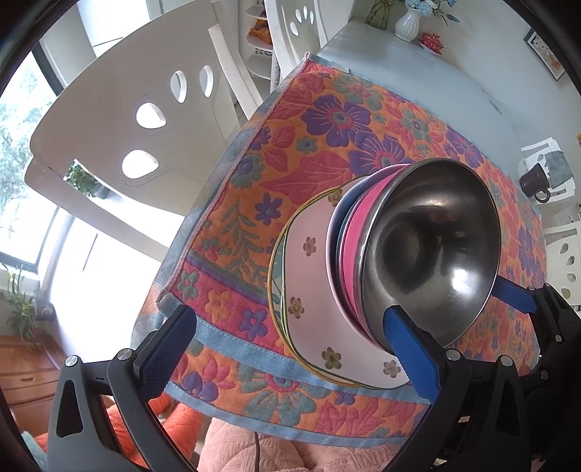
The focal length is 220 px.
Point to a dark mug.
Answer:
(534, 180)

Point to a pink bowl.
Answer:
(354, 251)

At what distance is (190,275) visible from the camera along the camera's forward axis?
227 millimetres

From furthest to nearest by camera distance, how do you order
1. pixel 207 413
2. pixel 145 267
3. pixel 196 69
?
pixel 145 267, pixel 196 69, pixel 207 413

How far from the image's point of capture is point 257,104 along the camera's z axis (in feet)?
1.428

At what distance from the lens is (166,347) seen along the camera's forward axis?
0.082 meters

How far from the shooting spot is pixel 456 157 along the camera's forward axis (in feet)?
1.090

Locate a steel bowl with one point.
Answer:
(432, 247)

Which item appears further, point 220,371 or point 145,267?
point 145,267

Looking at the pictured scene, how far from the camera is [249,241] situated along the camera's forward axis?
0.804ft

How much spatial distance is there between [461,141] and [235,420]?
652 millimetres

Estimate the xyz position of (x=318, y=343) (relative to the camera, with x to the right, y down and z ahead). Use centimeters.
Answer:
(2.7, 8.5, 17.5)

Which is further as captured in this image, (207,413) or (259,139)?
(259,139)

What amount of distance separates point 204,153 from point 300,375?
0.368 meters

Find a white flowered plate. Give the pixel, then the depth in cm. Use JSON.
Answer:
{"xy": [309, 276], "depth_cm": 19.6}

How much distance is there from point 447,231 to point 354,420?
234 millimetres

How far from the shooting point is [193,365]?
20.2 cm

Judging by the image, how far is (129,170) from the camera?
23.8 centimetres

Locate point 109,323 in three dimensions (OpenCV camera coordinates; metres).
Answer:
(-1.012, 0.459, 0.910)

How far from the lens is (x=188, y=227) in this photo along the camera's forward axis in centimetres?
25.1

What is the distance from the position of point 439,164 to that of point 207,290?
0.235m

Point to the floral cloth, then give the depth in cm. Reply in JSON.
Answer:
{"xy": [312, 153], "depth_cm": 28.7}
